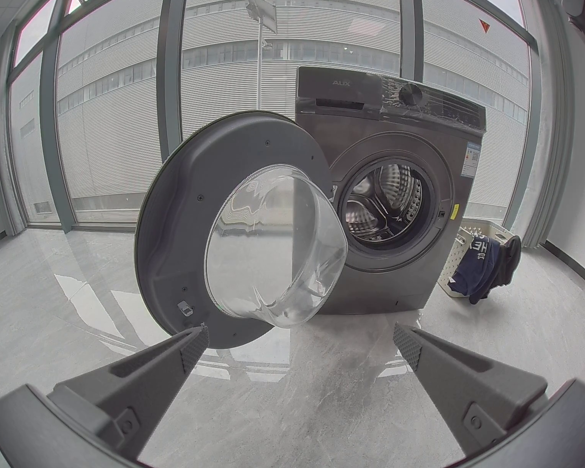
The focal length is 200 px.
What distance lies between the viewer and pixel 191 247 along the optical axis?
24.0 centimetres

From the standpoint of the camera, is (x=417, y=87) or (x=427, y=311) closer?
(x=417, y=87)

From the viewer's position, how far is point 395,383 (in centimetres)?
51.1

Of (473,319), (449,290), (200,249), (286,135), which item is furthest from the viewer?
(449,290)

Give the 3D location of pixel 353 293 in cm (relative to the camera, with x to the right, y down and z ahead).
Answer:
(22.7, 22.6, 71.3)

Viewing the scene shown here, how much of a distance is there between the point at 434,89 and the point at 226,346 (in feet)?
2.580

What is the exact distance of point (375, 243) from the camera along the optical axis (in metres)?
0.677

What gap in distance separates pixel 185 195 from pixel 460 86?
1800mm

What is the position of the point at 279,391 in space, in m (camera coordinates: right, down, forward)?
(-0.043, 0.478, 0.513)

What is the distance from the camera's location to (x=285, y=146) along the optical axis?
12.15 inches

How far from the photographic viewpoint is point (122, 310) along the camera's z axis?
71.6 centimetres

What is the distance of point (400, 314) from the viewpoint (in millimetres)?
769

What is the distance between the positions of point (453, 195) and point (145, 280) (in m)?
0.784

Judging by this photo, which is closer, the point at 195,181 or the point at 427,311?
the point at 195,181

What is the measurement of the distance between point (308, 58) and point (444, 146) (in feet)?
3.218

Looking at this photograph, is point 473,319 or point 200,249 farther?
point 473,319

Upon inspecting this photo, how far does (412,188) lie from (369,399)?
0.698 m

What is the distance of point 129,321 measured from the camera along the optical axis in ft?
2.224

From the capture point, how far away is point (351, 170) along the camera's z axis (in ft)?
1.690

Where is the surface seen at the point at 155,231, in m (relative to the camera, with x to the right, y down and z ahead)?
(-0.163, -0.002, 0.211)

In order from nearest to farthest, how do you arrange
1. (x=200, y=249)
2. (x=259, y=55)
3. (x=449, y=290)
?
(x=200, y=249), (x=449, y=290), (x=259, y=55)

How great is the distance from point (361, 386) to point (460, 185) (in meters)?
0.710

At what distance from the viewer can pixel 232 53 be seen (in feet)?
2.998
